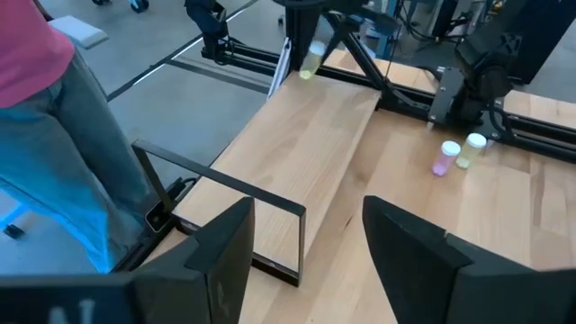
What's the camera depth reading for point (458, 27)?
A: 5.1 feet
B: 1.9 feet
C: 3.1 feet
D: 8.4 feet

D: 8.4 feet

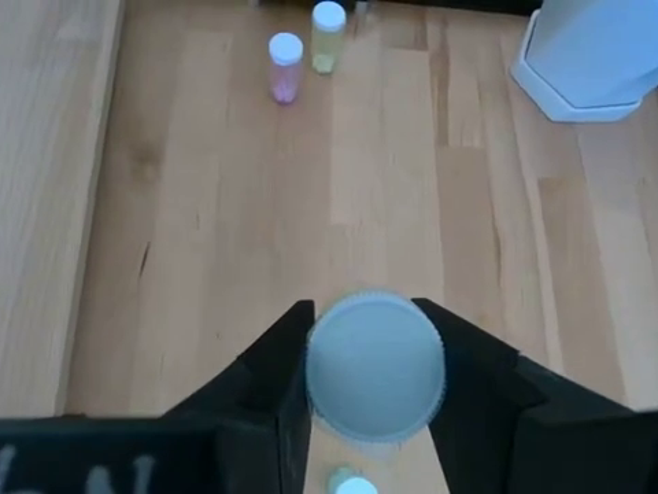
What's the camera depth reading for point (569, 232)?
A: 1.3 feet
B: 2.7 feet

A: 1.3 feet

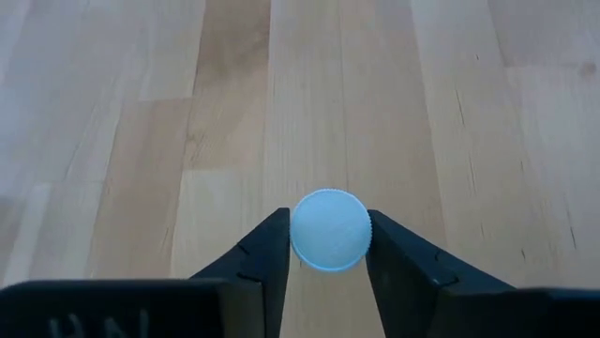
What's the camera depth reading for point (390, 86)?
A: 0.9 feet
B: 0.3 feet
C: 0.6 feet
D: 0.4 feet

C: 0.6 feet

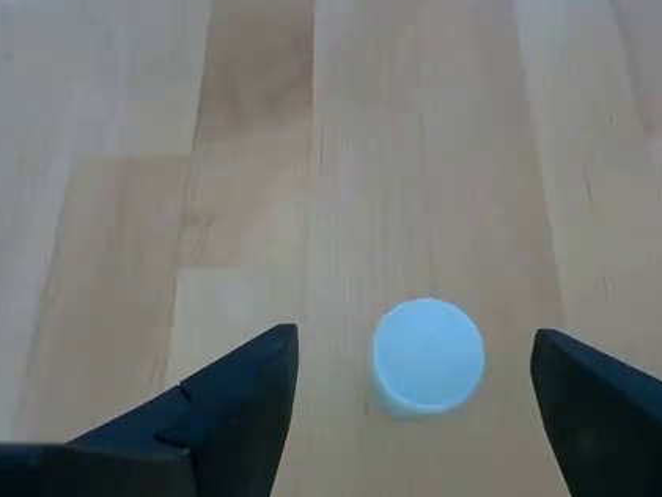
What's the camera depth reading for point (444, 384)?
A: 0.9 feet
B: 1.5 feet
C: 0.6 feet
D: 0.4 feet

D: 0.4 feet

